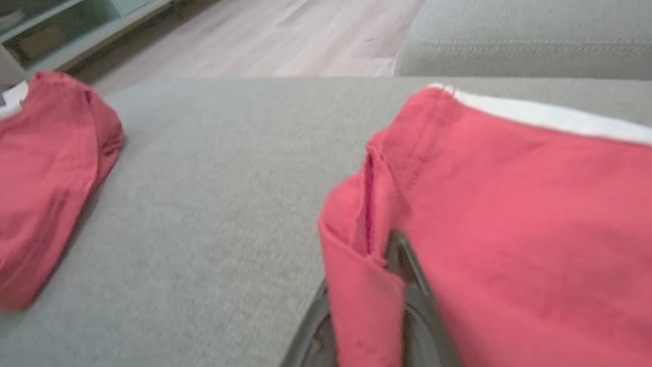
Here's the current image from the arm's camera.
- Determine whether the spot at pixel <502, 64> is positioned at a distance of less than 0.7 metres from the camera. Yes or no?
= Yes.
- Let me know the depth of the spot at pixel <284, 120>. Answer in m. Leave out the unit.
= 0.298
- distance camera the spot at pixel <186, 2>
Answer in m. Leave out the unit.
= 2.600
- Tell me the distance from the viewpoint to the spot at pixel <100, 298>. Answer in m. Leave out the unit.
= 0.209
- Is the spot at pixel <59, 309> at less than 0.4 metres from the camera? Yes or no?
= Yes.
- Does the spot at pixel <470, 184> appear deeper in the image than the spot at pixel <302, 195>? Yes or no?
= No.
